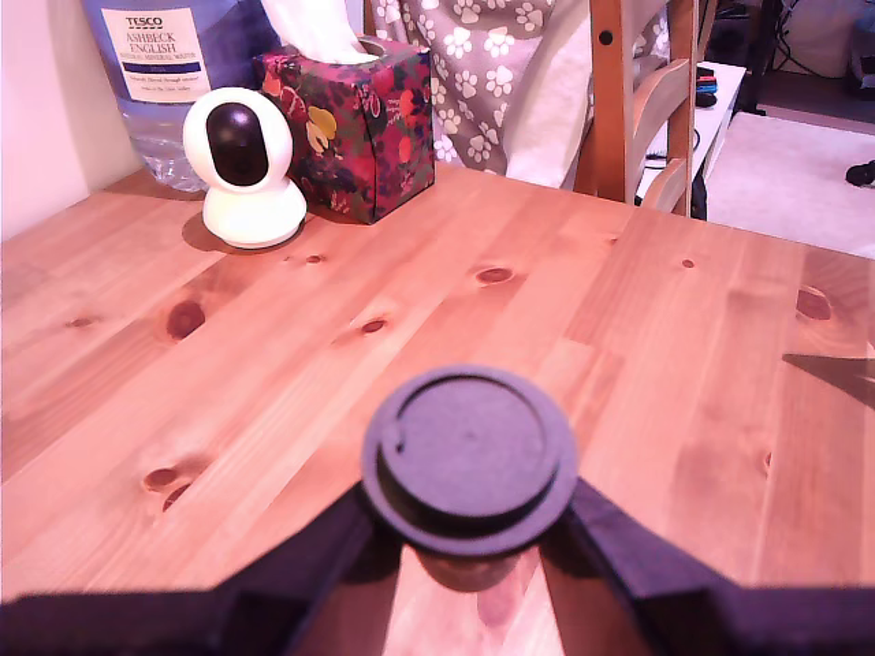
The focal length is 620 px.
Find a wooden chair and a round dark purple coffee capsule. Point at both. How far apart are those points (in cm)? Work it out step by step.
Wooden chair: at (643, 97), depth: about 65.4 cm
Round dark purple coffee capsule: at (468, 451), depth: about 9.0 cm
Gap across the image: about 33.6 cm
Depth gap = 65.4 - 9.0 = 56.4 cm
Distance = sqrt(gap across the image^2 + depth gap^2) = sqrt(33.6^2 + 56.4^2) = 65.6 cm
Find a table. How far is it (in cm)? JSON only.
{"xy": [656, 340], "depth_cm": 42.1}
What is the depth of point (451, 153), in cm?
76.1
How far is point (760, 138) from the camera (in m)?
2.449
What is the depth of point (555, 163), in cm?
69.5
